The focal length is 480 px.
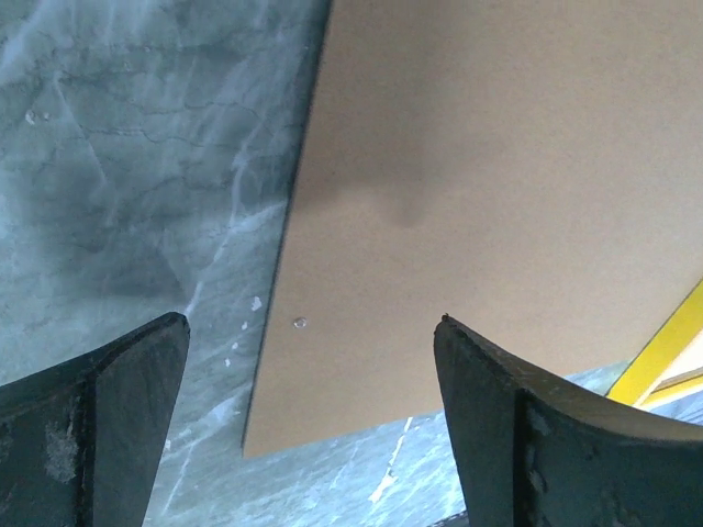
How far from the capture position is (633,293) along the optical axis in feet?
0.994

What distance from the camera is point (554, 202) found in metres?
0.207

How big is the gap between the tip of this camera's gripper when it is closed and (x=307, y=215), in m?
0.034

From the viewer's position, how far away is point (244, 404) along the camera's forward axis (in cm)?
20.5

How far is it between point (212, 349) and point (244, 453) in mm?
81

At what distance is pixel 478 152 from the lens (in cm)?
16.9

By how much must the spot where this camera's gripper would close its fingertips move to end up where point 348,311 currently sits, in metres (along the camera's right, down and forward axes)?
(0.012, 0.001, 0.046)

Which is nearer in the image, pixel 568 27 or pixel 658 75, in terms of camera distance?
pixel 568 27

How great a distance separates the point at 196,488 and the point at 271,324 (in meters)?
0.113

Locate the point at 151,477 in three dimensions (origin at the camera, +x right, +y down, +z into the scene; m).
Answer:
(-0.051, 0.055, 0.118)

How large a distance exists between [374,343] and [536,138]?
108 millimetres

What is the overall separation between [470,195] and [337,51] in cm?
8.1

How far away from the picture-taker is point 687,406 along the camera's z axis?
582 mm

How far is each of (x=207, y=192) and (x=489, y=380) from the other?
0.090 meters

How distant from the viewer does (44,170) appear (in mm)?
111

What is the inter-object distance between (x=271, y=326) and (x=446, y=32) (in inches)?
4.54

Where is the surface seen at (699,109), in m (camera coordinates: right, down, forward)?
(0.149, -0.066, 0.210)

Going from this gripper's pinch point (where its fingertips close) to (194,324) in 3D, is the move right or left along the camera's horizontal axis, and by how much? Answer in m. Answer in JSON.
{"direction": "left", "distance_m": 0.041}

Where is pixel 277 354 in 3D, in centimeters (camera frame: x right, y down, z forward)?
(-3.0, 3.7, 19.2)

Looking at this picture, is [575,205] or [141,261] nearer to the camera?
[141,261]

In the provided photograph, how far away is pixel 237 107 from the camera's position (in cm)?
12.2

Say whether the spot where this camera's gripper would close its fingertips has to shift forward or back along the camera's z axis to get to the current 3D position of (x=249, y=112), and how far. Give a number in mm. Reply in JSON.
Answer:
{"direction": "back", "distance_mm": 24}

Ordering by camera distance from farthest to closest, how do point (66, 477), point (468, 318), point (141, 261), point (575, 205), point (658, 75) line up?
point (468, 318), point (575, 205), point (658, 75), point (141, 261), point (66, 477)

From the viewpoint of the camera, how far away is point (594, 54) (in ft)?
0.539

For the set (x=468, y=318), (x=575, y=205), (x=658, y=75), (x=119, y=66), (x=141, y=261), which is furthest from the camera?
(x=468, y=318)

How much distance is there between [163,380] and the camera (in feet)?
0.411
